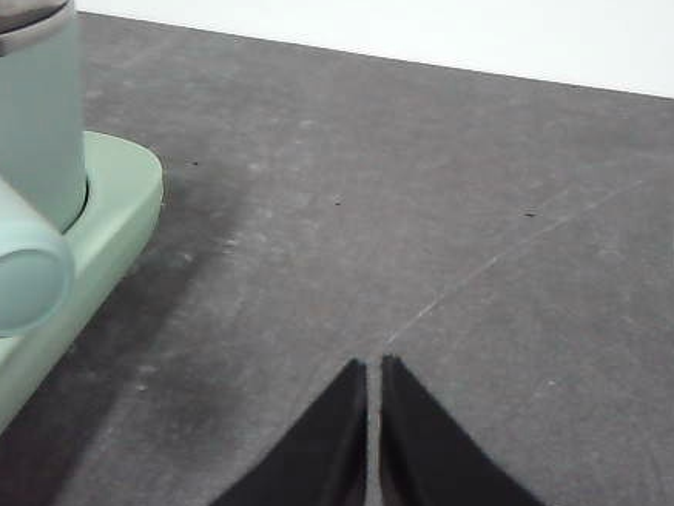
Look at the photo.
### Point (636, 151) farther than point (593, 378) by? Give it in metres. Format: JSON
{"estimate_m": 0.238}

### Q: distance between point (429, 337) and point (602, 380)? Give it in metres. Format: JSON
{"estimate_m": 0.084}

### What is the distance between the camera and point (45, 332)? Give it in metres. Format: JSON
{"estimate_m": 0.251}

